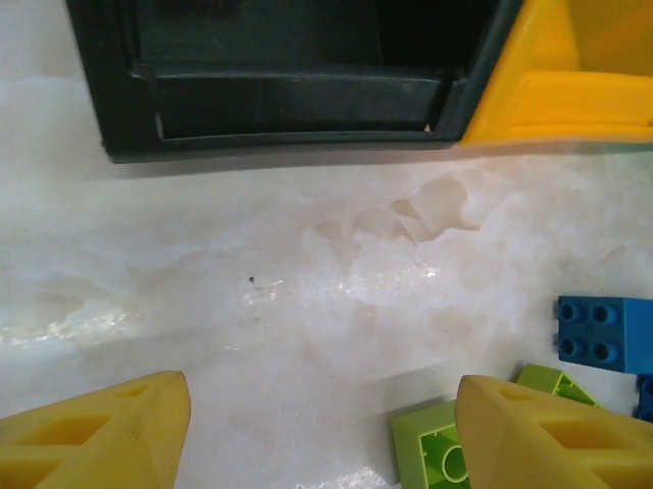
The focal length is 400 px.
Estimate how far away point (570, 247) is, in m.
0.204
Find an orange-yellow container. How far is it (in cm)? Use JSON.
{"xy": [572, 78], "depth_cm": 14.8}
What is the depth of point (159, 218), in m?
0.142
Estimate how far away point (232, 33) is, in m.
0.154
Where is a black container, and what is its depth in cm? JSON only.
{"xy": [191, 76], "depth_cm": 10.5}
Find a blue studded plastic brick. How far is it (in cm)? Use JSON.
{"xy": [604, 331], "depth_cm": 17.4}
